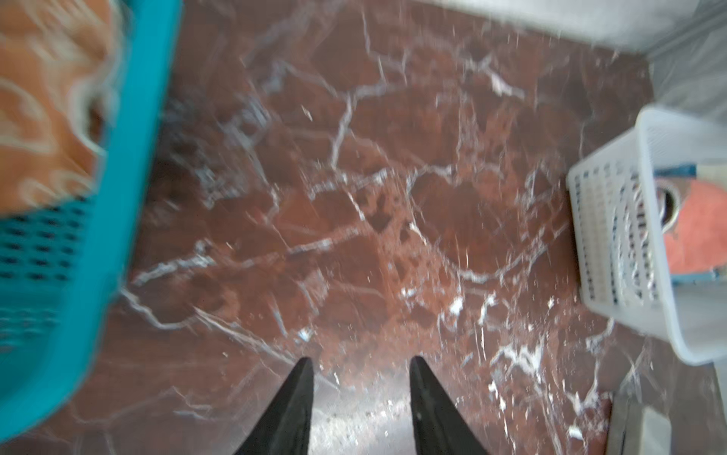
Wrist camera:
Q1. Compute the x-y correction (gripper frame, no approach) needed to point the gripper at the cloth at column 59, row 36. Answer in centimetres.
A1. The sideways and vertical offset from the gripper's axis to the cloth at column 59, row 36 is 18 cm to the left and 11 cm up.

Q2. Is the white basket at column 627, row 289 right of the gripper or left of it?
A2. Measured against the claw, the white basket at column 627, row 289 lies right.

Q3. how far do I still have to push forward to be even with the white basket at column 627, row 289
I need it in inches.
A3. The gripper's remaining advance to be level with the white basket at column 627, row 289 is 7 in.

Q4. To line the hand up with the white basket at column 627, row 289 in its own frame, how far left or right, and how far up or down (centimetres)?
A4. In the gripper's own frame, pointing the fingers straight at the white basket at column 627, row 289 calls for a shift of 32 cm to the right and 11 cm down.

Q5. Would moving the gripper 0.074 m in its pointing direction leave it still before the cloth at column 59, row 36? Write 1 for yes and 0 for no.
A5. 1

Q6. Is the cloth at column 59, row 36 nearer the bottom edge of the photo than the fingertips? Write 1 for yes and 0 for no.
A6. 0.

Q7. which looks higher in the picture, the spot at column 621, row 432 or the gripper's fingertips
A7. The gripper's fingertips are higher in the picture.

